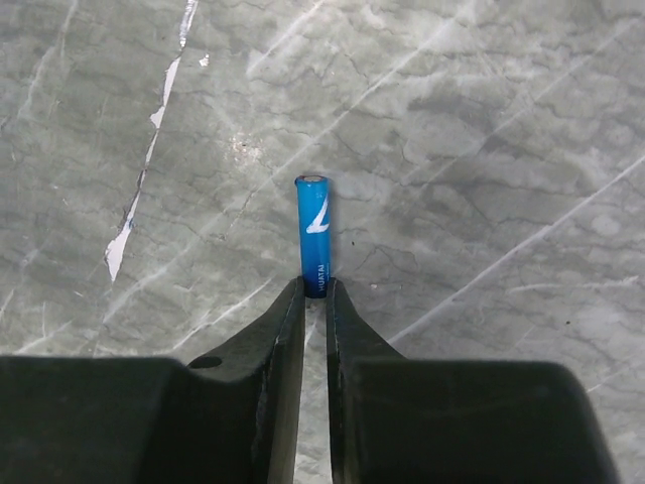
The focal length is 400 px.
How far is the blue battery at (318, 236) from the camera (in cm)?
12.9
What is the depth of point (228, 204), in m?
0.141
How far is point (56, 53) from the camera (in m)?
0.123
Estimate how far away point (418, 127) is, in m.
0.128
